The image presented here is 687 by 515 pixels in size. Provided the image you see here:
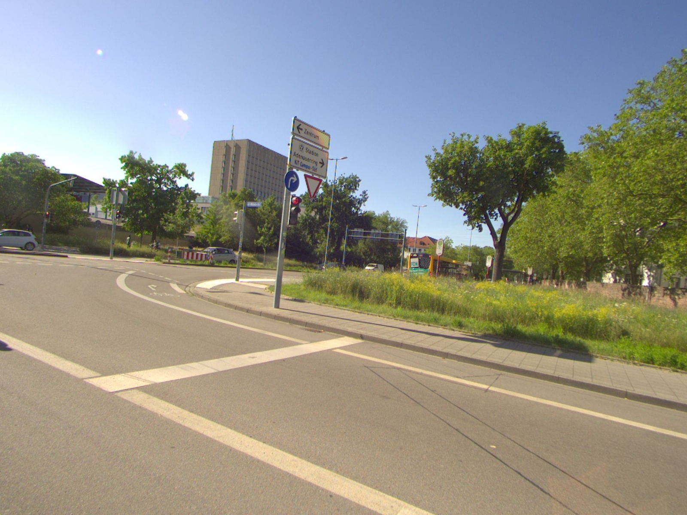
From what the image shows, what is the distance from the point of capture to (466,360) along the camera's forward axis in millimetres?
8543

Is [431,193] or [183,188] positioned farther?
[183,188]

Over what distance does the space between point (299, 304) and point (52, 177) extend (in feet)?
128

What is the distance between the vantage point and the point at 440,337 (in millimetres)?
10404

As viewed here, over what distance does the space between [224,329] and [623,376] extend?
7.87m

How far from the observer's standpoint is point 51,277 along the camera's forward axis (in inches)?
522

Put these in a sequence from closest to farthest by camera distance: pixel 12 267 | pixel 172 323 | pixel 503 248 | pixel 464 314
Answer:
pixel 172 323 < pixel 464 314 < pixel 12 267 < pixel 503 248

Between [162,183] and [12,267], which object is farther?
[162,183]

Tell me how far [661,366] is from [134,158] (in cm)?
5340

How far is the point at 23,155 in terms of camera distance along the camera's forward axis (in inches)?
1553

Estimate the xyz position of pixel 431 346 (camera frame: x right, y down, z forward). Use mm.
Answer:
(1918, 1859, 9279)

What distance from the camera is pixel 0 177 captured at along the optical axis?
35585 millimetres

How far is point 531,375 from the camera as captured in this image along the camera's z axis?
796 centimetres

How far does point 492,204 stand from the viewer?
2501 centimetres

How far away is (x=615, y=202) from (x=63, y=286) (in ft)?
125

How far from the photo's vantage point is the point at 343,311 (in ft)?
42.8

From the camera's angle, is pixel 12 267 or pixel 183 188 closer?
pixel 12 267

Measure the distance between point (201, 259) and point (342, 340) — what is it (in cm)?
2514

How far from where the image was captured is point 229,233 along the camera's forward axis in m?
68.3

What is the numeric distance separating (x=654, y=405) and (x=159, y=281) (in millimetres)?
15377

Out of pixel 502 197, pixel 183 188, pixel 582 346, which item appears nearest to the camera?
pixel 582 346

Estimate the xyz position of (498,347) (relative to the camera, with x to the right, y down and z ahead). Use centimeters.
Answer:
(356, 200, 984)

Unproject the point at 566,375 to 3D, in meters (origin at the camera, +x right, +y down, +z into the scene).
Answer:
(4.10, 2.10, 7.94)
